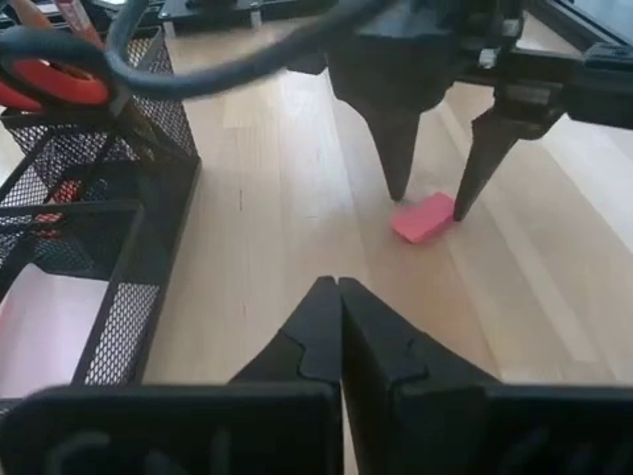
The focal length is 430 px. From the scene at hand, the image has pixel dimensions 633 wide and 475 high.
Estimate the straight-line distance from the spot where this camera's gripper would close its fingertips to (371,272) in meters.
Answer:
0.132

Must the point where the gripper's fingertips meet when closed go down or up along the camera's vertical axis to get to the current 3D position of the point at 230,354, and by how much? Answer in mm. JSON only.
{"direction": "down", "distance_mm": 38}

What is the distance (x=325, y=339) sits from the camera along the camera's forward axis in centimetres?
7.4

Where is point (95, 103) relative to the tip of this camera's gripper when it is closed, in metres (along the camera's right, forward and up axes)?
(-0.097, 0.064, 0.074)

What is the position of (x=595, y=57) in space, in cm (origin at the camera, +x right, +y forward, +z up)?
(11.6, 18.4, 7.5)

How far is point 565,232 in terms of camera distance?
0.252 meters

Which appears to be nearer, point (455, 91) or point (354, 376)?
point (354, 376)

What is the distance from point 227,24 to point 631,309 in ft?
1.635

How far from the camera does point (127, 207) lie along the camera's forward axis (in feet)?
0.688

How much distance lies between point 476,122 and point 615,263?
0.107 meters

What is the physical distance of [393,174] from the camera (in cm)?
26.7

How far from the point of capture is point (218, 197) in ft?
0.962

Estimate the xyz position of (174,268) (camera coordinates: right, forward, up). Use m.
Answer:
(-0.084, 0.250, -0.018)

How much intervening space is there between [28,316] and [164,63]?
162 mm

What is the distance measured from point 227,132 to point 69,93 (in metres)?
0.189

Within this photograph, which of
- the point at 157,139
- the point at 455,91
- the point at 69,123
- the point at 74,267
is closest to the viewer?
the point at 69,123

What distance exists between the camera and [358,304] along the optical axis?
9.2 centimetres

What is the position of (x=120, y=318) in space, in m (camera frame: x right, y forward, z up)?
(-0.085, 0.181, -0.035)

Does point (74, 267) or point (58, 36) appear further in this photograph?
point (74, 267)

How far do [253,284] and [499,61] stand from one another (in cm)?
16.5

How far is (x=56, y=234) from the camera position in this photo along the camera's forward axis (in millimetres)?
226

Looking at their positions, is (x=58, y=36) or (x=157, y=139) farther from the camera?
(x=157, y=139)

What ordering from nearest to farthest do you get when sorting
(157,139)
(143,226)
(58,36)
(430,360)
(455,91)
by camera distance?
(430,360) < (58,36) < (143,226) < (157,139) < (455,91)

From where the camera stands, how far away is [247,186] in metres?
0.300

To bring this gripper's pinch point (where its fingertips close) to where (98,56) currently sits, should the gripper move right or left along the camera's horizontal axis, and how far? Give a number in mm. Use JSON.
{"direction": "left", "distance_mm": 80}

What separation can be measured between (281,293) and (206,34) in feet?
1.326

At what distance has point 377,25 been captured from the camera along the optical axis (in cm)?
16.7
